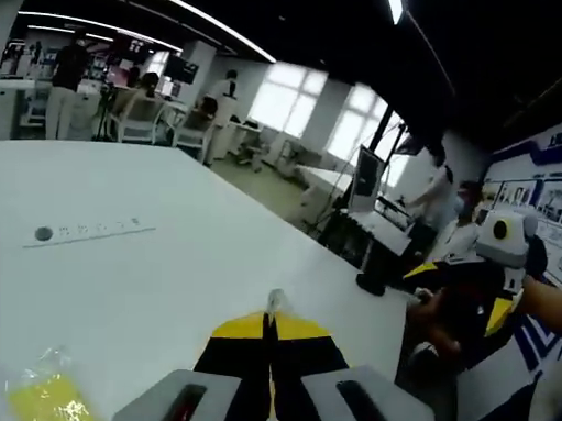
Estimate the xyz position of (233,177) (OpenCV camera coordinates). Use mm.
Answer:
(-770, -538, 3731)

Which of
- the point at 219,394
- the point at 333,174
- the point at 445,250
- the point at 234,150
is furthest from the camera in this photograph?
the point at 234,150

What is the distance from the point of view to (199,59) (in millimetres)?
5202

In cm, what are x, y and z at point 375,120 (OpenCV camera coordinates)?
(196.9, -183.8, 427.7)

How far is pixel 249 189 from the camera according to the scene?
11.434 ft

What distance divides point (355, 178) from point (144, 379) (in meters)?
0.791

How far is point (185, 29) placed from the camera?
4257 millimetres

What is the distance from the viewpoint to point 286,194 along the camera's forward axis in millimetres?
4088

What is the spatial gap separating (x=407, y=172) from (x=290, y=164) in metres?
2.455

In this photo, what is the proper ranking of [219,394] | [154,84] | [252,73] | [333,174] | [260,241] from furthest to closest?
[252,73] → [333,174] → [154,84] → [260,241] → [219,394]

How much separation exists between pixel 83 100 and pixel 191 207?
259.6cm

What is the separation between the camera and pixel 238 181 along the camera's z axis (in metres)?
3.589

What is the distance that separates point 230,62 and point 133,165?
648.6cm

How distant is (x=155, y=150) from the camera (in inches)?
35.52

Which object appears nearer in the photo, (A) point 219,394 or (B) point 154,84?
(A) point 219,394

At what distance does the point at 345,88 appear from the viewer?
14.685ft

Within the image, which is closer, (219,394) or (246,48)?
(219,394)

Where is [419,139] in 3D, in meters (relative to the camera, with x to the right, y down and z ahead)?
(0.572, -0.287, 0.803)

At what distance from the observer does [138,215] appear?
0.454m

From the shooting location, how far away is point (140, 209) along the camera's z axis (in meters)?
0.481

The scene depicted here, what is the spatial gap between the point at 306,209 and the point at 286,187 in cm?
124.9

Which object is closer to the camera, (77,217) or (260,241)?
(77,217)

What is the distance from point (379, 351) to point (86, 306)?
0.518m
